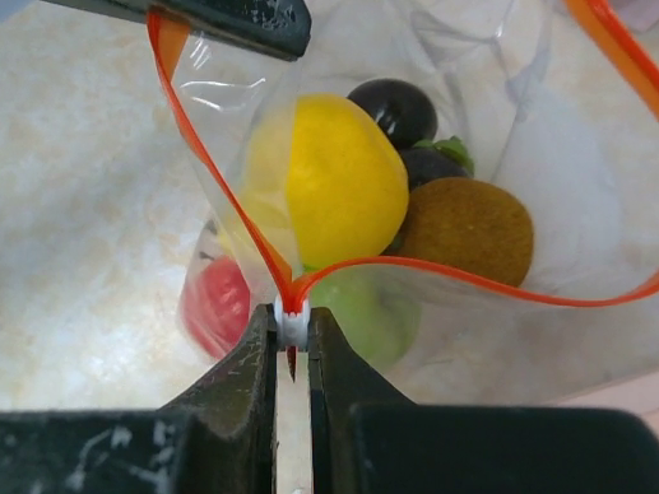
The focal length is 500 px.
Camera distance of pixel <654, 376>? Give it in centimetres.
about 17.7 cm

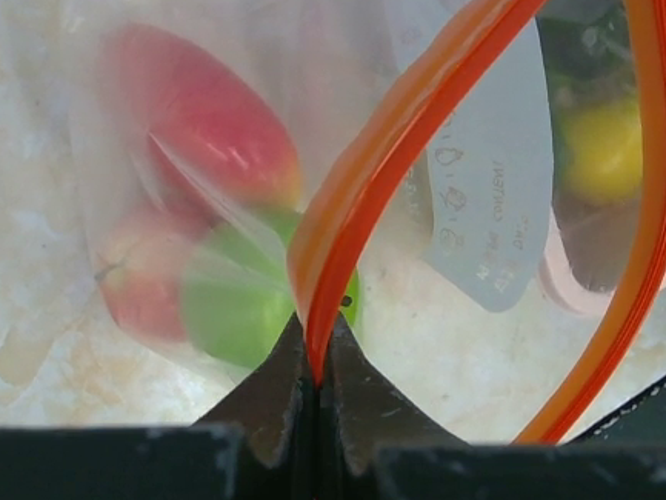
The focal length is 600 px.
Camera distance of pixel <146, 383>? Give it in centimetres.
about 35.8 cm

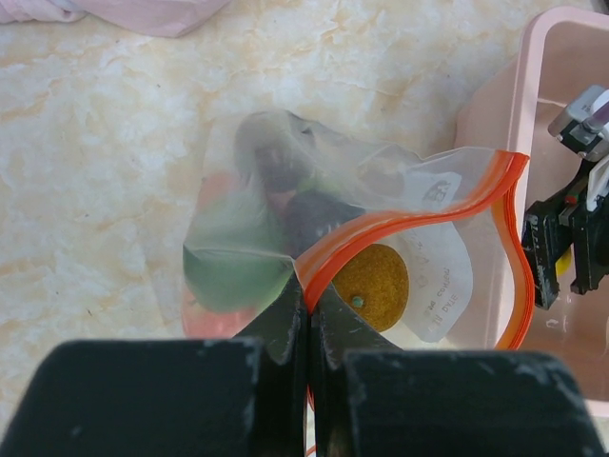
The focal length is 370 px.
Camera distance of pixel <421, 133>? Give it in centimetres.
about 40.3 cm

